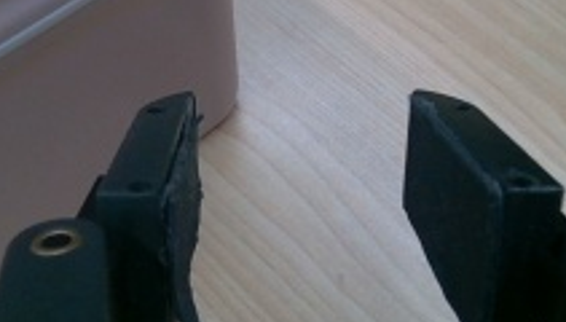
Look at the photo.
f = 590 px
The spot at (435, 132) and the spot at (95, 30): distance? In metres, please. 0.115 metres
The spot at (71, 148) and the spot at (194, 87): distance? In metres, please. 0.055 metres
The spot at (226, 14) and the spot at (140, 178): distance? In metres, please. 0.150 metres
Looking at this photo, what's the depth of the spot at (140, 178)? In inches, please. 3.0 inches
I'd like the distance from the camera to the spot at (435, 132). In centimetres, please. 9.0 centimetres
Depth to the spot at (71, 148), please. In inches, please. 8.1 inches
